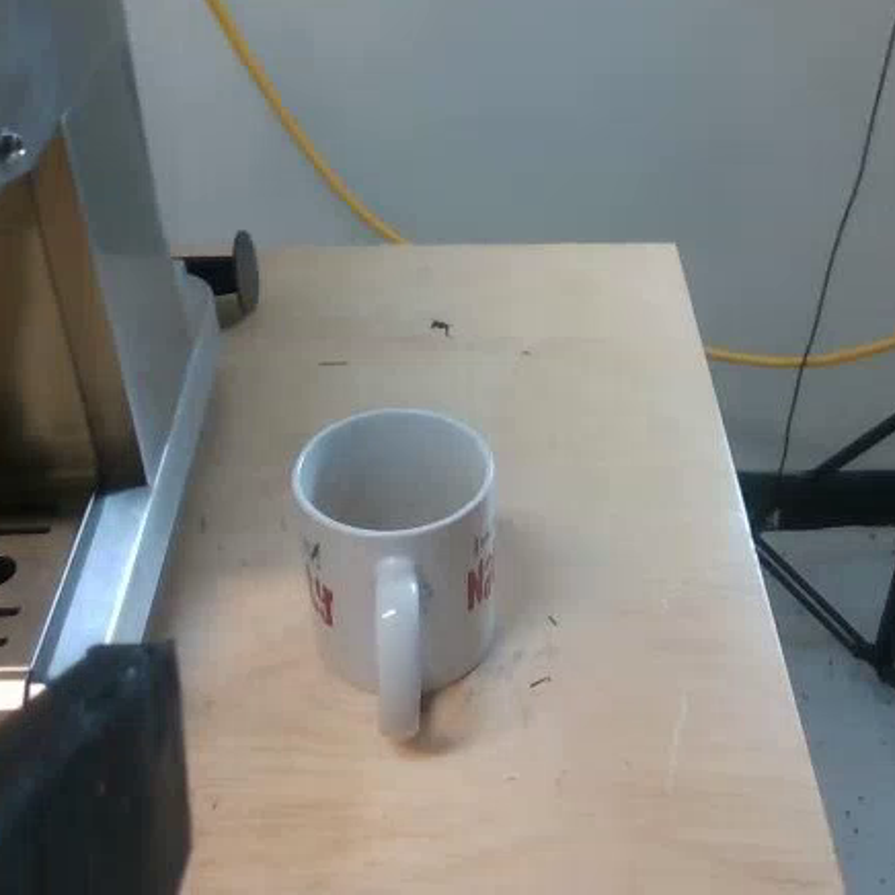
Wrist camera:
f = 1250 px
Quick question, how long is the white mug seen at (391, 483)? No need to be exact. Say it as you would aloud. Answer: One hundred thirty-nine millimetres
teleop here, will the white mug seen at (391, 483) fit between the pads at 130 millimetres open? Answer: Yes
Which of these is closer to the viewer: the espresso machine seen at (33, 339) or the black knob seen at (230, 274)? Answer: The espresso machine
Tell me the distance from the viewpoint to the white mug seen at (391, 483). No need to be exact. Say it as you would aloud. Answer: Five hundred sixty millimetres
